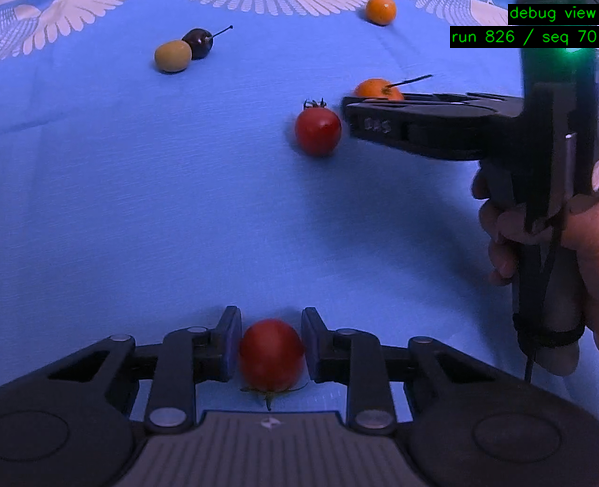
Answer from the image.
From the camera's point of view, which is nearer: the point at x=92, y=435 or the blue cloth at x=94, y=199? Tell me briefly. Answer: The point at x=92, y=435 sits closer.
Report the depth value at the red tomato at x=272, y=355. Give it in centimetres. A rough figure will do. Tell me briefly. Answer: Somewhere near 13 centimeters.
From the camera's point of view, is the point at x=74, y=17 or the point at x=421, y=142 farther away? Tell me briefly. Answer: Probably the point at x=74, y=17.
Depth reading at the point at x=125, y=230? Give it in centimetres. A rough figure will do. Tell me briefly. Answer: 18 centimeters, roughly.
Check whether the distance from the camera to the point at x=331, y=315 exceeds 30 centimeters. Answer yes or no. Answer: No.
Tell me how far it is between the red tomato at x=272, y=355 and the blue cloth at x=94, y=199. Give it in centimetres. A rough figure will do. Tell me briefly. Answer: Just about 14 centimeters.
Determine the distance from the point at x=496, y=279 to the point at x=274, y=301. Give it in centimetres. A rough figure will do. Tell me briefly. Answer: The distance is about 13 centimeters.
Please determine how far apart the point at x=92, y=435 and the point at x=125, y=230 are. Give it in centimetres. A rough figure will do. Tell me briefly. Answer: Close to 15 centimeters.
